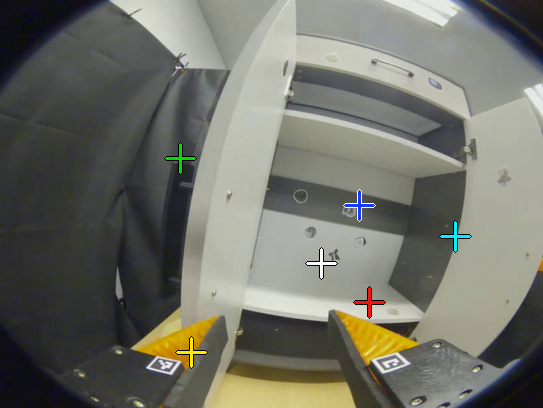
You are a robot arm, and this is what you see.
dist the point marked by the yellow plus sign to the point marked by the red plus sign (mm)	561
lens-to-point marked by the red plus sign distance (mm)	488
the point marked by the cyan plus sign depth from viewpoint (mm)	376
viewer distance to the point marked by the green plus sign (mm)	898
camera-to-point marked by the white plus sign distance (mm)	678
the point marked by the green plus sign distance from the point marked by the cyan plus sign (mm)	1079
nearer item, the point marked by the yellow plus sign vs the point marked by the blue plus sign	point marked by the yellow plus sign
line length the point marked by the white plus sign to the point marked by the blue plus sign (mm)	255
